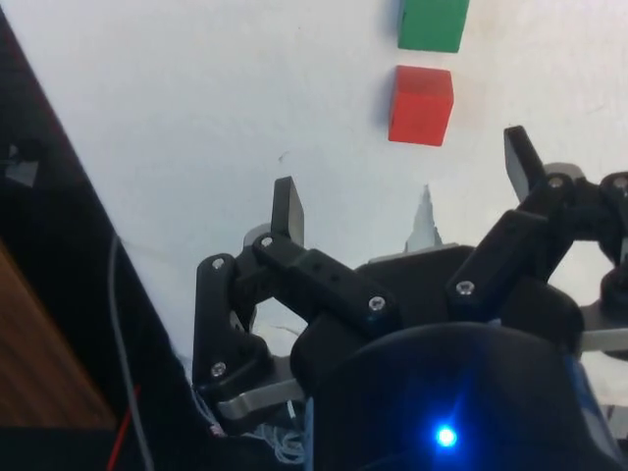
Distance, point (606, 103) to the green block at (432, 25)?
7.9 inches.
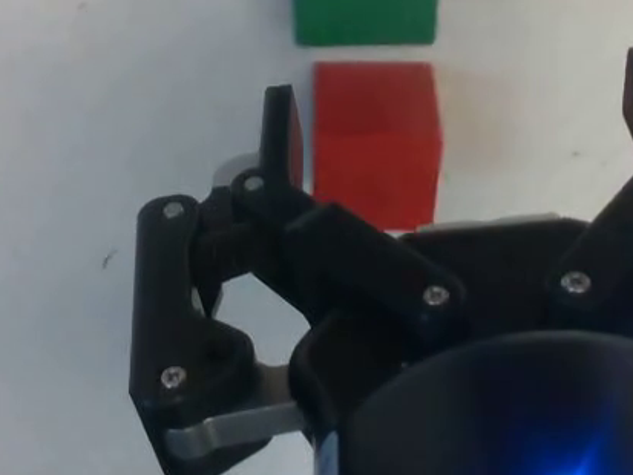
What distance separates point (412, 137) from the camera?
13.5 inches.
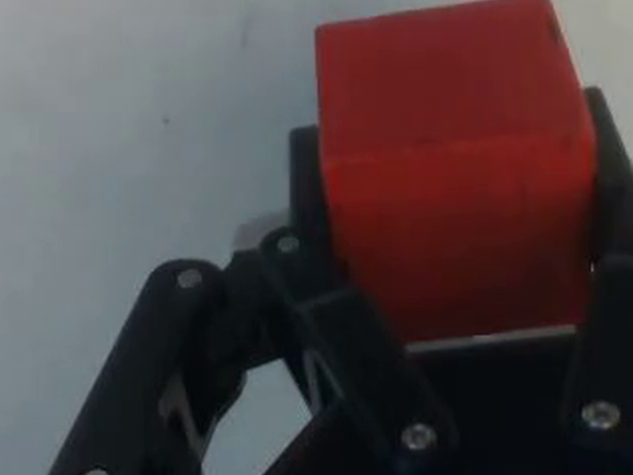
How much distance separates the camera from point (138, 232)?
16.5 inches.
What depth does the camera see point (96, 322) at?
17.5 inches.
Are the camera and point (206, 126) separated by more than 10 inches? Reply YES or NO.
YES.
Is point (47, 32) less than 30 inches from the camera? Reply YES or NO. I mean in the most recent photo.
YES.
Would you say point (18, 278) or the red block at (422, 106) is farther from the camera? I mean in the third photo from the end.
Point (18, 278).
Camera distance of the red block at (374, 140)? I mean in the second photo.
13.5 inches.
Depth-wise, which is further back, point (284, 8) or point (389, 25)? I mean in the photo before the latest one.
Point (284, 8).
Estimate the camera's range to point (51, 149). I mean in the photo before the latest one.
16.1 inches.
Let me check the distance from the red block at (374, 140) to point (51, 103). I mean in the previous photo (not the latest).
5.6 inches.
